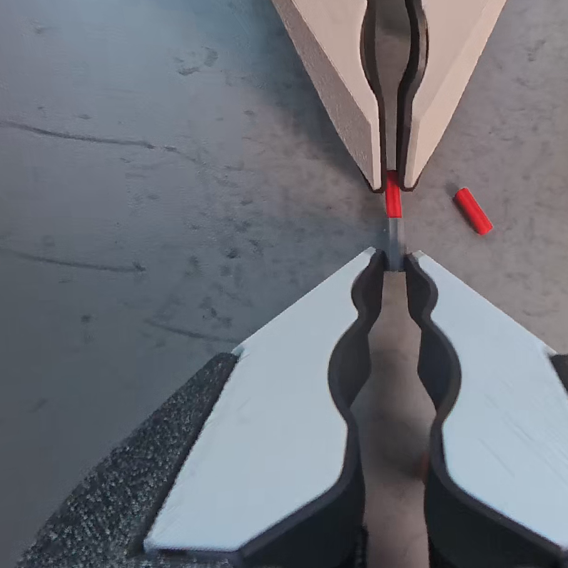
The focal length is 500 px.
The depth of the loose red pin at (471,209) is 5.9 in.
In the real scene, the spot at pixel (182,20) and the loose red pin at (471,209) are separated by 4.2 in, point to point.
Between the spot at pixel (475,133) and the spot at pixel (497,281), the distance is 2.0 in.
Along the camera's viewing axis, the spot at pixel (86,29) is 6.8 in out.
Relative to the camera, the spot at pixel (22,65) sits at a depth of 6.7 in.
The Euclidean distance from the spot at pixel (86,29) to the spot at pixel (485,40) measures 4.7 in.
